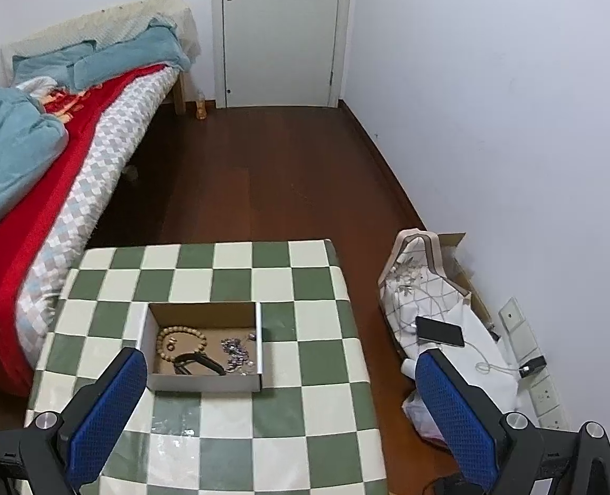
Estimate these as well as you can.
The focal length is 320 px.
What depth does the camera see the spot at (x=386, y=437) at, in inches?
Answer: ~31.1 in
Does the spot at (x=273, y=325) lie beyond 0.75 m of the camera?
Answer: nope
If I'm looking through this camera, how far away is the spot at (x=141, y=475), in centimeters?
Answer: ~32.6 cm
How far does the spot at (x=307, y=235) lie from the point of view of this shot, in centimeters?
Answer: ~133.4 cm
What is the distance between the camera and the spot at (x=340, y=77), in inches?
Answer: ~86.7 in
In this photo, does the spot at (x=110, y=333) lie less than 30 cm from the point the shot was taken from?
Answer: nope
